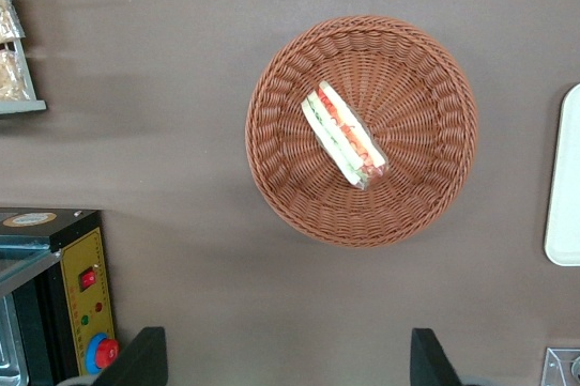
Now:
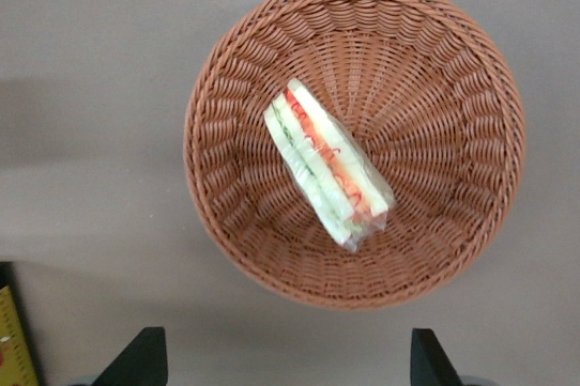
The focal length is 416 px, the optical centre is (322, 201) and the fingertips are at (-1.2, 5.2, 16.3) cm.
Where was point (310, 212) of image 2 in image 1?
[329, 176]
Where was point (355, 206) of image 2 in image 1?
[364, 160]
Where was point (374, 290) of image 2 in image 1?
[372, 233]
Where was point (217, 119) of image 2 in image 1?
[269, 106]
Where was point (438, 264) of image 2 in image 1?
[418, 215]
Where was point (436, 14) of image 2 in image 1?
[419, 42]
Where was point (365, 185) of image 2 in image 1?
[371, 149]
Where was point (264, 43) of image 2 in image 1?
[305, 56]
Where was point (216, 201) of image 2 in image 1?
[264, 164]
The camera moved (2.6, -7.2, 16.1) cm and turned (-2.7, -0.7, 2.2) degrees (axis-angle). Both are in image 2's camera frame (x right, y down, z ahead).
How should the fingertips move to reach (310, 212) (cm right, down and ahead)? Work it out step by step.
Same point in image 1: (329, 176)
Lens distortion: small
Without the rotation = (329, 176) rotated by (2.7, 0.7, -2.2) degrees = (333, 156)
Disparity in y = 156 - 212 = -56 px
Pixels from centre = 156 - 201 = -45 px
Depth = (focal length * move down - pixels from centre * move ahead) / disparity = (416 * (-7.2) - (-45) * 16.1) / (-56) = (-2995.2 - (-724.5)) / (-56) = -2270.7 / (-56) = 40.5 cm
Right of the camera = (x - centre x) * depth / focal length = (310 - 322) * 40.5 / 416 = -1.2 cm
Down from the camera = (y - centre y) * depth / focal length = (212 - 201) * 40.5 / 416 = 1.1 cm
Offset = (right, down, depth) - fingertips = (-1.2, 1.1, 40.5) - (-1.2, 5.2, 16.3) = (0.0, -4.1, 24.2) cm
Would closing now pinch that exact spot? no
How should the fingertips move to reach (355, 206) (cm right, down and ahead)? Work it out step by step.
Same point in image 1: (364, 160)
Lens distortion: small
Without the rotation = (364, 160) rotated by (2.7, 0.7, -2.2) degrees = (367, 138)
Disparity in y = 138 - 206 = -68 px
Pixels from centre = 138 - 201 = -63 px
Depth = (focal length * move down - pixels from centre * move ahead) / disparity = (416 * (-7.2) - (-63) * 16.1) / (-68) = (-2995.2 - (-1014.3)) / (-68) = -1980.9 / (-68) = 29.1 cm
Right of the camera = (x - centre x) * depth / focal length = (355 - 322) * 29.1 / 416 = 2.3 cm
Down from the camera = (y - centre y) * depth / focal length = (206 - 201) * 29.1 / 416 = 0.3 cm
Offset = (right, down, depth) - fingertips = (2.3, 0.3, 29.1) - (-1.2, 5.2, 16.3) = (3.5, -4.9, 12.8) cm
Would closing now pinch that exact spot? no
